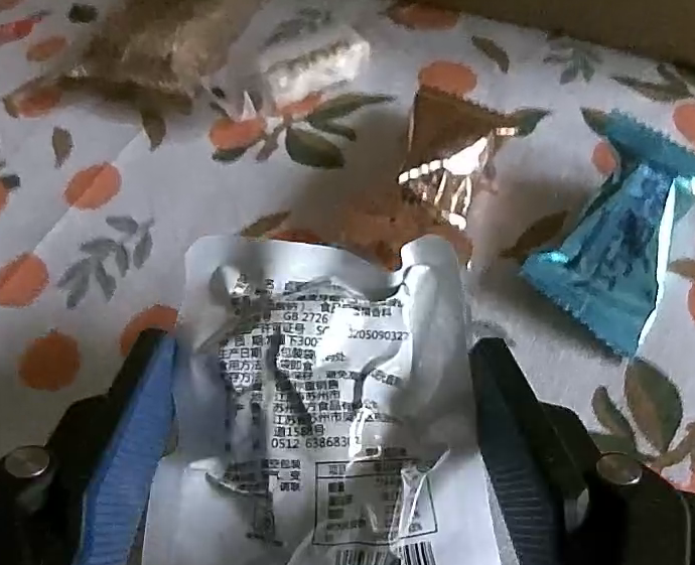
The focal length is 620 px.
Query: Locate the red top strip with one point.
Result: No red top strip visible
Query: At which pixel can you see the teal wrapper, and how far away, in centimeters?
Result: x=623, y=232, 15.2 cm
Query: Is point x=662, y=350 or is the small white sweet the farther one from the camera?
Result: small white sweet
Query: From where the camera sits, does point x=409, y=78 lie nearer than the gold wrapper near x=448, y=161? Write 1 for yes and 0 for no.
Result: 0
